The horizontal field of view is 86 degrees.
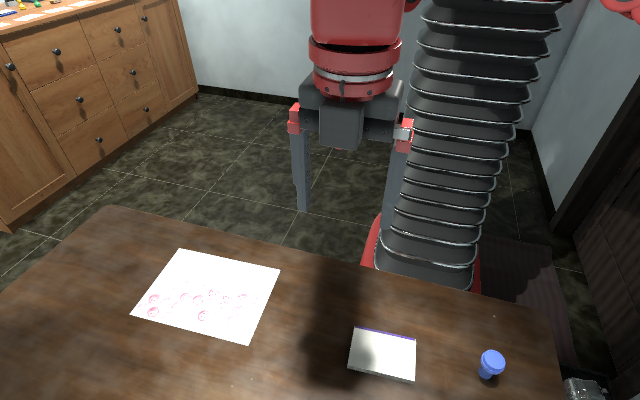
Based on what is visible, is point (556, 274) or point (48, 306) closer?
point (48, 306)

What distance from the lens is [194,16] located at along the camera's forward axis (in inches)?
102.61

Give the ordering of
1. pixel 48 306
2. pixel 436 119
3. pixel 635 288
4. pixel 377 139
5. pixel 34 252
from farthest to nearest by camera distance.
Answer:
pixel 34 252 → pixel 635 288 → pixel 436 119 → pixel 48 306 → pixel 377 139

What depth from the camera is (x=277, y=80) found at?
2.731 m

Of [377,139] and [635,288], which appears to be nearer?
[377,139]

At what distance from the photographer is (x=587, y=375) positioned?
40.11 inches

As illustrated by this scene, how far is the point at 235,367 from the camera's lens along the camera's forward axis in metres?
0.499

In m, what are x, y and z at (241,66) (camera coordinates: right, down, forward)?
(-0.630, -1.072, 2.750)

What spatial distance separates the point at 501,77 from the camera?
0.881m

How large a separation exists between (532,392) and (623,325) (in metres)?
1.107

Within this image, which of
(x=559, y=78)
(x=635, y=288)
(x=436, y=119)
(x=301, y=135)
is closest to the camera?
(x=301, y=135)

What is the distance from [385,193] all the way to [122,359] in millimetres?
465

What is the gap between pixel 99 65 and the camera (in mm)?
1973

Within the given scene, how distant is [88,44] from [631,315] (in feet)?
9.068

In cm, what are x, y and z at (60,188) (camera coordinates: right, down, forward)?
(-146.1, -6.5, 192.9)

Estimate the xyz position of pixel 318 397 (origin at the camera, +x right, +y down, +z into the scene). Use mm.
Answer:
(-2, 270, 468)

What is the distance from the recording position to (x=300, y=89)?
0.276 meters

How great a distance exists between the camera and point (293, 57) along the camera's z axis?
257.1cm

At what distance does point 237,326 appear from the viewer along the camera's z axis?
1.794 ft

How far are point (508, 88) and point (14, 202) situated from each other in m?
2.179

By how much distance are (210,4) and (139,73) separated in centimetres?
75.7

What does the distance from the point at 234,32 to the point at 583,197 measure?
2.460 meters

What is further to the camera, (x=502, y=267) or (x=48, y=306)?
(x=502, y=267)
